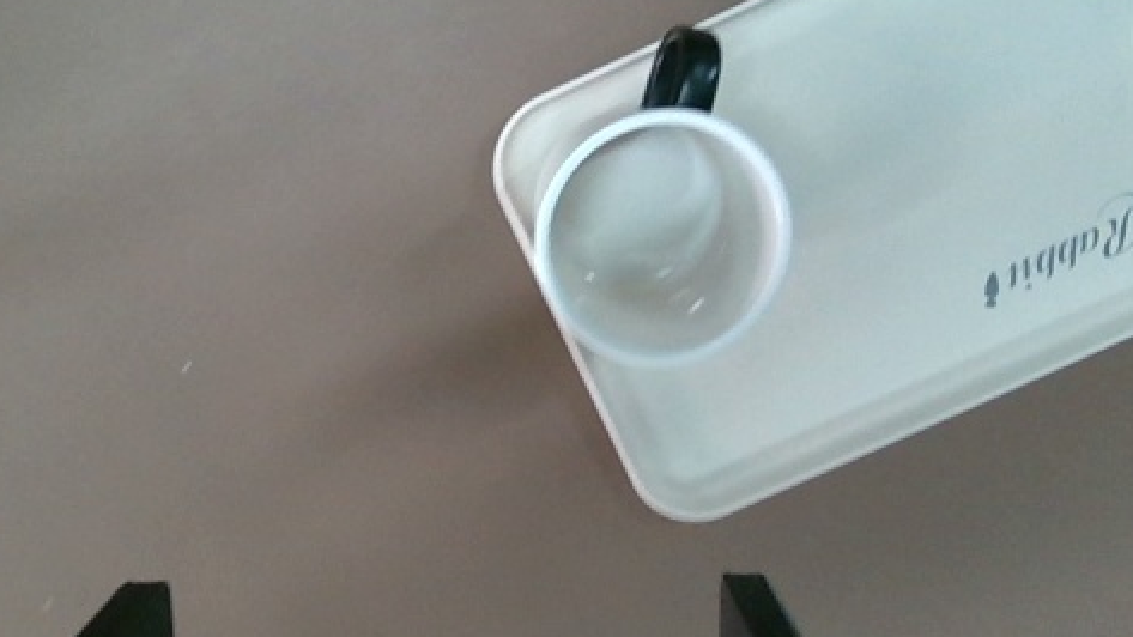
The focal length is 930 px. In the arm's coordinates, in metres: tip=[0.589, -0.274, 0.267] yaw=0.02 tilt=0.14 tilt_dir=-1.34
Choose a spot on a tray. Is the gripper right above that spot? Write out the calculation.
Tray: at (968, 99)
Spot straight below the gripper: (470, 252)
Offset right in the image ~ 0.231 m
Offset up in the image ~ 0.065 m
Image right, in the arm's axes = (cos(yaw), sin(yaw)) = (cos(0.02), sin(0.02)) = (1.000, 0.020)
Image up, in the arm's axes = (-sin(yaw), cos(yaw)) = (-0.020, 1.000)
Move = offset right * image right + offset up * image up = 0.231 * (1.000, 0.020) + 0.065 * (-0.020, 1.000) = (0.230, 0.070) m
Target = tip + move = (0.589, -0.274) + (0.230, 0.070) = (0.819, -0.204) m
Distance to move = sqrt(0.230**2 + 0.070**2) = 0.240 m
Lined up (within 0.02 m)? 0.240 >= 0.02, so no
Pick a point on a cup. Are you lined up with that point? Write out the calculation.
Cup: at (664, 214)
Spot straight below the gripper: (470, 252)
Offset right in the image ~ 0.089 m
Offset up in the image ~ 0.016 m
Image right, in the arm's axes = (cos(yaw), sin(yaw)) = (cos(0.02), sin(0.02)) = (1.000, 0.020)
Image up, in the arm's axes = (-sin(yaw), cos(yaw)) = (-0.020, 1.000)
Move = offset right * image right + offset up * image up = 0.089 * (1.000, 0.020) + 0.016 * (-0.020, 1.000) = (0.089, 0.018) m
Target = tip + move = (0.589, -0.274) + (0.089, 0.018) = (0.678, -0.256) m
Distance to move = sqrt(0.089**2 + 0.018**2) = 0.091 m
Lined up (within 0.02 m)? 0.091 >= 0.02, so no
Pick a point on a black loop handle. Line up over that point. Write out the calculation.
Black loop handle: at (686, 68)
Spot straight below the gripper: (470, 252)
Offset right in the image ~ 0.093 m
Offset up in the image ~ 0.083 m
Image right, in the arm's axes = (cos(yaw), sin(yaw)) = (cos(0.02), sin(0.02)) = (1.000, 0.020)
Image up, in the arm's axes = (-sin(yaw), cos(yaw)) = (-0.020, 1.000)
Move = offset right * image right + offset up * image up = 0.093 * (1.000, 0.020) + 0.083 * (-0.020, 1.000) = (0.091, 0.085) m
Target = tip + move = (0.589, -0.274) + (0.091, 0.085) = (0.680, -0.189) m
Distance to move = sqrt(0.091**2 + 0.085**2) = 0.125 m
Lined up before the move (within 0.02 m)? 0.125 >= 0.02, so no
